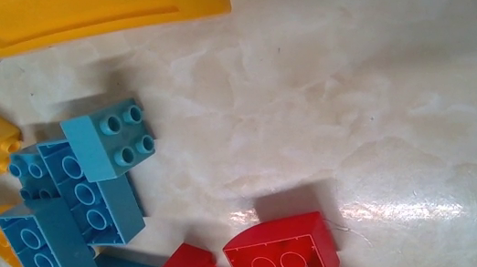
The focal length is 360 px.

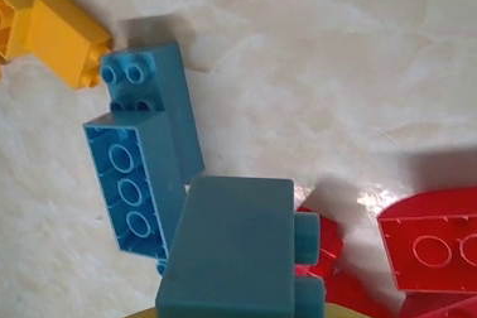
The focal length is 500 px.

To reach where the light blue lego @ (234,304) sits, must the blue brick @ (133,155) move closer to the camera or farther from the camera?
closer

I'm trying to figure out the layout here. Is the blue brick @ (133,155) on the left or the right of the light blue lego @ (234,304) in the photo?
left

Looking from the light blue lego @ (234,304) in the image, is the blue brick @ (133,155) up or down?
up

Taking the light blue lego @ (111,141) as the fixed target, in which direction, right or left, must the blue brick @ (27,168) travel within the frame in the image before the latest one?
right

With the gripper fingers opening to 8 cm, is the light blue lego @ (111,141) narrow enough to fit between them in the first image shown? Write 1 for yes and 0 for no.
1

